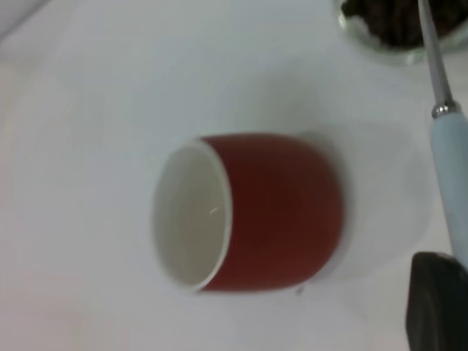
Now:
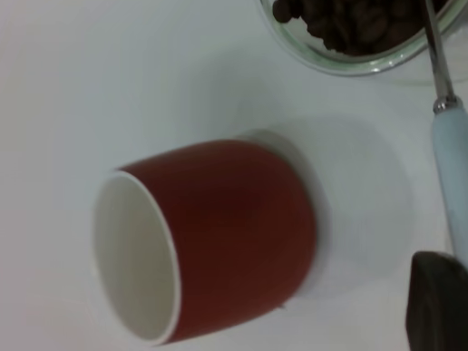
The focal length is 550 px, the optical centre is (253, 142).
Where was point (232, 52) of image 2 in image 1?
[290, 63]
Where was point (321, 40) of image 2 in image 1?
[378, 37]
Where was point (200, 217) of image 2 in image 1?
[252, 182]
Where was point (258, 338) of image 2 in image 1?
[276, 320]
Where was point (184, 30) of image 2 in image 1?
[250, 42]
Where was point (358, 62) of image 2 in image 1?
[407, 51]
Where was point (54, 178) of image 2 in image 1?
[104, 167]
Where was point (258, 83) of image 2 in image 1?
[309, 91]
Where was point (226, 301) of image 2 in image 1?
[262, 260]
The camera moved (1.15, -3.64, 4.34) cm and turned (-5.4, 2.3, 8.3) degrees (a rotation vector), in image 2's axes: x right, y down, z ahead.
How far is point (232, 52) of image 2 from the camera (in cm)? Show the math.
Same point in image 1: (290, 63)
Lens distortion: small
With the camera's turn undone = (290, 63) rotated by (5.4, -2.3, -8.3) degrees = (253, 7)
Parallax in y = 7 - 52 = -45 px
Pixels from centre = 7 - 142 = -135 px
Depth = (focal length * move down - pixels from centre * move ahead) / parallax = (550 * (-3.64) - (-135) * 4.34) / (-45) = (-2002 - (-585.9)) / (-45) = -1416.1 / (-45) = 31.5 cm
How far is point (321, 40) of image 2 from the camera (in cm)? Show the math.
Same point in image 1: (378, 37)
Lens distortion: small
With the camera's turn undone = (378, 37) rotated by (5.4, -2.3, -8.3) degrees = (337, -32)
Parallax in y = -32 - 40 = -72 px
Pixels from centre = -32 - 142 = -174 px
Depth = (focal length * move down - pixels from centre * move ahead) / parallax = (550 * (-3.64) - (-174) * 4.34) / (-72) = (-2002 - (-755.16)) / (-72) = -1246.84 / (-72) = 17.3 cm
